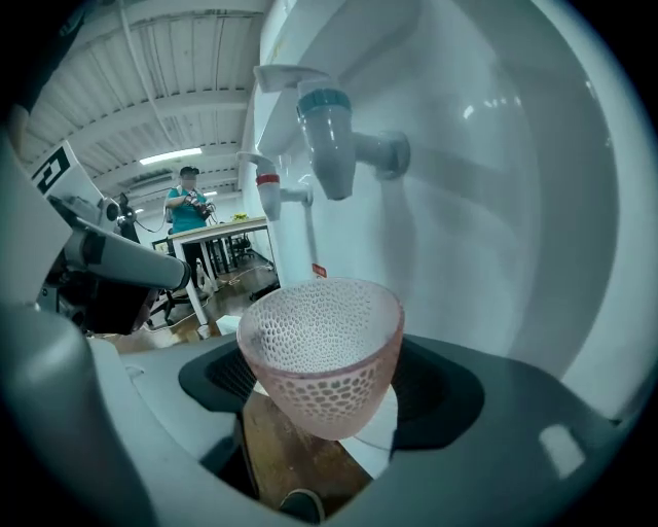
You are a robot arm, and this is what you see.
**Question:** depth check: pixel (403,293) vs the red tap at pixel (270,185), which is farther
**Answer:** The red tap at pixel (270,185).

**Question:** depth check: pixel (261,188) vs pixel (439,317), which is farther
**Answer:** Pixel (261,188).

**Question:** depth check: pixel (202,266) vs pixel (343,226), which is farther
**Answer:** Pixel (202,266).

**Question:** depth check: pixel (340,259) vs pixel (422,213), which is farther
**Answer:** Pixel (340,259).

